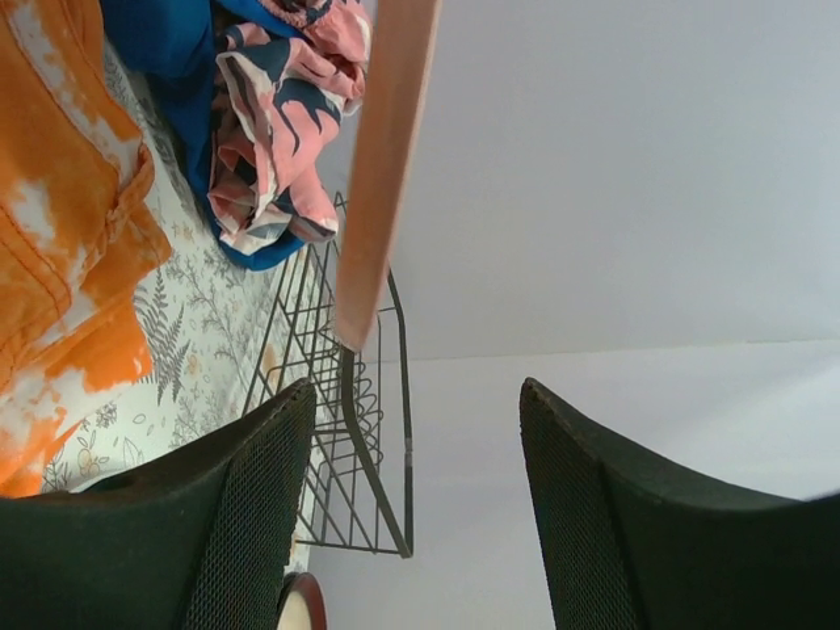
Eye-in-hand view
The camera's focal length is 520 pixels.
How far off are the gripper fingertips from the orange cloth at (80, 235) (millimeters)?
approximately 153 millimeters

